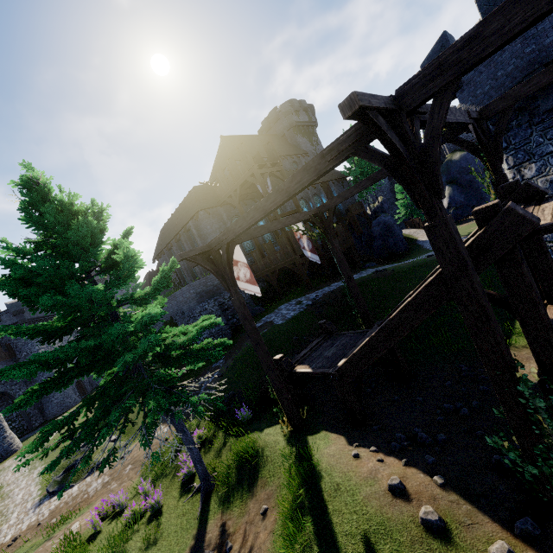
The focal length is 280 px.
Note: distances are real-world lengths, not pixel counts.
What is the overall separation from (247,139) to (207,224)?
20348 millimetres

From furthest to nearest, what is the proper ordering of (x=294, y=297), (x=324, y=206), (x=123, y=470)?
(x=294, y=297)
(x=123, y=470)
(x=324, y=206)

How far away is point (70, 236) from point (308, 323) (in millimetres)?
13061

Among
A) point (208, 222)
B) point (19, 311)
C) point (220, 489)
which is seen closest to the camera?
point (220, 489)

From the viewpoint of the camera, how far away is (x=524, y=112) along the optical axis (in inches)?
386

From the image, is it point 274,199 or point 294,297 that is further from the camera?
point 294,297

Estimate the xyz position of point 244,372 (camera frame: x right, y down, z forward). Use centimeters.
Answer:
(-166, 506, 1452)

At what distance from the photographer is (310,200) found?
36.4 meters

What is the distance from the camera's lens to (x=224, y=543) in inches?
269

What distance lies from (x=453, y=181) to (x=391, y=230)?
18.3 metres

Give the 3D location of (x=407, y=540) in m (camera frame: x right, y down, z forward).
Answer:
(2.18, 4.40, 4.61)

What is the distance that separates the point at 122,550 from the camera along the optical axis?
7.88 m

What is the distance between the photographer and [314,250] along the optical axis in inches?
486

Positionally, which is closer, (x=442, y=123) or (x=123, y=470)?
(x=442, y=123)

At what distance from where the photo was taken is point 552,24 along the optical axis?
8156 mm

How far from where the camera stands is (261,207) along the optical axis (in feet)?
21.1

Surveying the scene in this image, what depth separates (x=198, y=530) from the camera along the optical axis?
754cm

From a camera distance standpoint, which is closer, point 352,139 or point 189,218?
point 352,139

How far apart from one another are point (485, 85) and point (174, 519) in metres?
18.3

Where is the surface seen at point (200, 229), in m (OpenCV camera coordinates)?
(-7.52, -4.68, 27.50)

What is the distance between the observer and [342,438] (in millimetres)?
7789

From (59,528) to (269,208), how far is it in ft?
49.8

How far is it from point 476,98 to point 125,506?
20660mm
